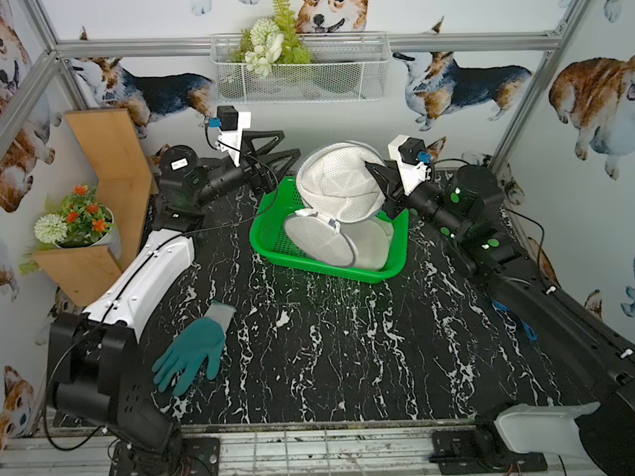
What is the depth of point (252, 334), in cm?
91.6
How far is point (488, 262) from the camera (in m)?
0.55
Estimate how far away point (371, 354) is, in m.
0.89
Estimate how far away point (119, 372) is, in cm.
43.5
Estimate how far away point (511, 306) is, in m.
0.54
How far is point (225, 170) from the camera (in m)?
0.65
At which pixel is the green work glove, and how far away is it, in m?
(198, 339), 0.911 m
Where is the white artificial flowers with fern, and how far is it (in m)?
(268, 43), 0.806 m
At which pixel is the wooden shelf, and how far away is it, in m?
(113, 148), 1.050 m
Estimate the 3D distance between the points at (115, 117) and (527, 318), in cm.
94.2
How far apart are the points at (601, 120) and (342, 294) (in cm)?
69.0
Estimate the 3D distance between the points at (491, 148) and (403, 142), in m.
0.77
